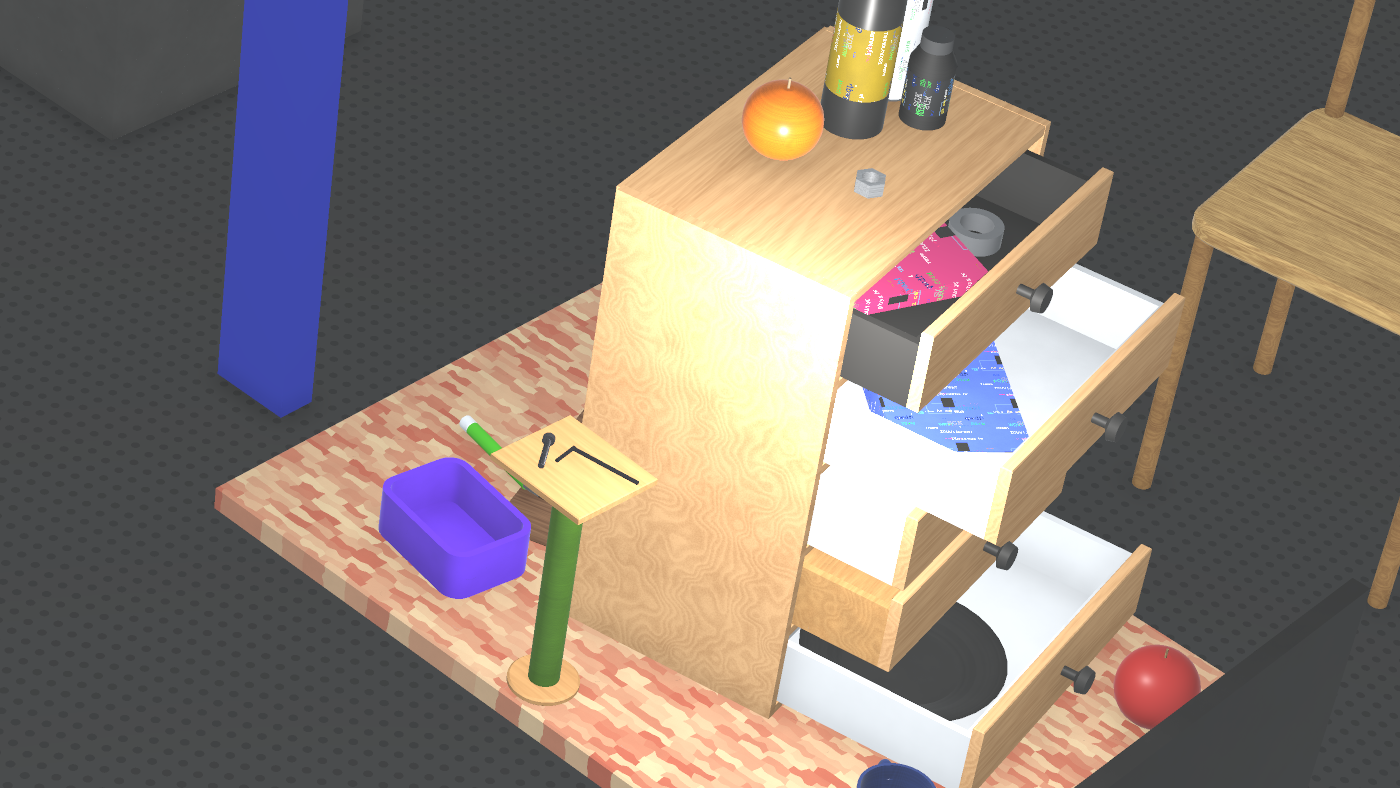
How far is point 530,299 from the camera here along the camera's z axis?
554.1cm

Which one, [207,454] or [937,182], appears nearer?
[937,182]

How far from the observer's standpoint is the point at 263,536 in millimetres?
3630

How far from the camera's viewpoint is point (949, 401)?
3.370m

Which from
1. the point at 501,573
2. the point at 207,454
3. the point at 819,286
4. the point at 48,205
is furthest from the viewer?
the point at 48,205

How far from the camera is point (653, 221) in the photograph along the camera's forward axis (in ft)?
10.762

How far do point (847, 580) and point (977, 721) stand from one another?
0.190 m

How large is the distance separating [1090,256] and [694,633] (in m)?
2.461

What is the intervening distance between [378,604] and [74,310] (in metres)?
1.942

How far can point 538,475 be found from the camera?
3.316 m

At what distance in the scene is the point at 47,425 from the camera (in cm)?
515.3

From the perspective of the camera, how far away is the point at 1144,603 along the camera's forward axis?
516.5cm

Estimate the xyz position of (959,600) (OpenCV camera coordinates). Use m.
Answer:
(0.251, 0.200, 3.644)

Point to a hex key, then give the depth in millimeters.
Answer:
(598, 462), 3338 millimeters

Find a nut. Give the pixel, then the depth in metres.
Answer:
(869, 183), 3.323 metres

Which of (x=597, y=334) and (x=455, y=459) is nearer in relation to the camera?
(x=597, y=334)

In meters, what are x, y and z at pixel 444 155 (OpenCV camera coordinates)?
(-0.395, -0.369, 5.815)

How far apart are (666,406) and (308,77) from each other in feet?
5.423

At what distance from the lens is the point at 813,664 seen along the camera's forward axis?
135.77 inches
